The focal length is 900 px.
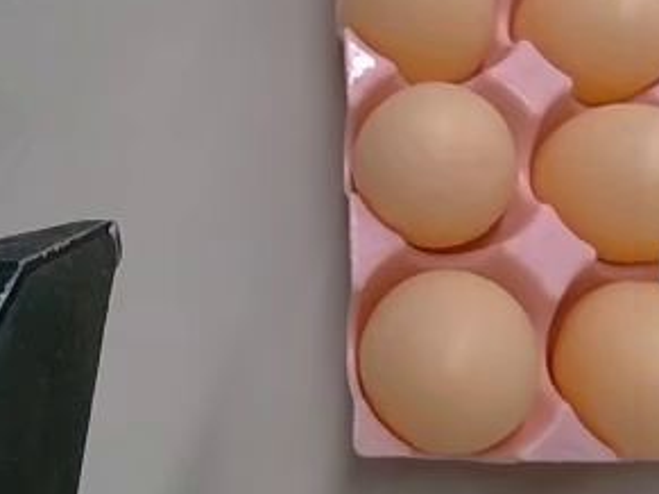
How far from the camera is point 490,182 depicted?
20.0cm

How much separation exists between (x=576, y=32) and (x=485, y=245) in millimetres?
62

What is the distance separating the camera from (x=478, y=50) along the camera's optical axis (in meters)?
0.226

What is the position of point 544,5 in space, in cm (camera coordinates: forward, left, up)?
(23.2, -5.6, 6.3)

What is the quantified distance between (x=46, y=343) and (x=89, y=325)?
16 millimetres

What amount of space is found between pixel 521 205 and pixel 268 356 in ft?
0.233

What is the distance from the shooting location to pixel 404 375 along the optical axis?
184 mm

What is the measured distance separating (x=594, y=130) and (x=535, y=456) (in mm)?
78

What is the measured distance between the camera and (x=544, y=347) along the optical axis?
0.206m

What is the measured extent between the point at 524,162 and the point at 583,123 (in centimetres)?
1.7

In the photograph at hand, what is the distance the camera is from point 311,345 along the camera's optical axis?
0.726 feet

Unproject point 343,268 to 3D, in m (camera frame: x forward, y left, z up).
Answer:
(0.232, -0.004, -0.005)

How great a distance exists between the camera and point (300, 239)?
0.233 m

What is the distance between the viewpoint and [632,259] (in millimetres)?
210

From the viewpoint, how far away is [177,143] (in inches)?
9.34

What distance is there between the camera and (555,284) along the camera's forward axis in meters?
0.202

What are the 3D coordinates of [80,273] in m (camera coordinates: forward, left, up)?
(0.092, 0.025, -0.003)

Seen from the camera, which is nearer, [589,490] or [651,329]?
[651,329]

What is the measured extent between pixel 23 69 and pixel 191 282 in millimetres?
75

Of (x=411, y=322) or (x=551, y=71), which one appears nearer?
(x=411, y=322)
